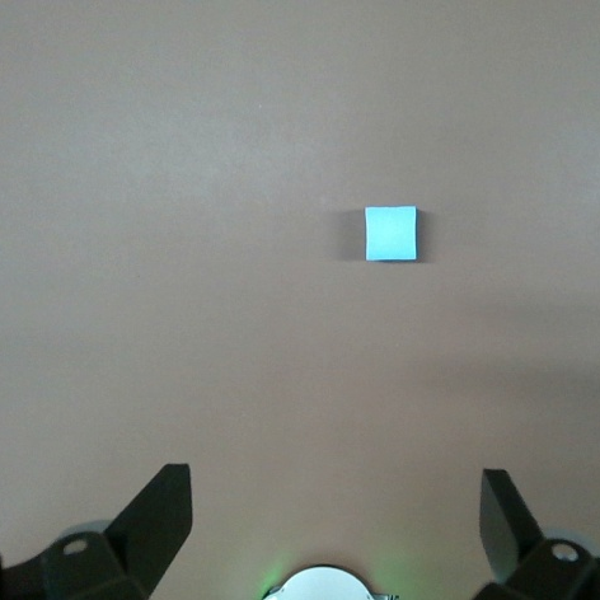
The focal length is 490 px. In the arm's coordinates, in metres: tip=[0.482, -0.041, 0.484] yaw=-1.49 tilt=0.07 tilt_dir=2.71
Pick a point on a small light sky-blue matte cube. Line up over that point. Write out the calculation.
Small light sky-blue matte cube: at (390, 225)
Spot straight below the gripper: (372, 303)
Offset right in the picture: about 0.026 m
Offset up in the picture: about 0.098 m
Picture right, in the arm's axes = (cos(yaw), sin(yaw)) = (cos(-1.49), sin(-1.49)) = (0.081, -0.997)
Picture up, in the arm's axes = (-sin(yaw), cos(yaw)) = (0.997, 0.081)
Move = offset right * picture right + offset up * picture up = 0.026 * (0.081, -0.997) + 0.098 * (0.997, 0.081) = (0.100, -0.018) m
Goal = tip + move = (0.482, -0.041) + (0.100, -0.018) = (0.582, -0.059) m
Distance to move = sqrt(0.100^2 + (-0.018)^2) = 0.102 m
Already lined up (within 0.02 m)? 0.102 >= 0.02, so no
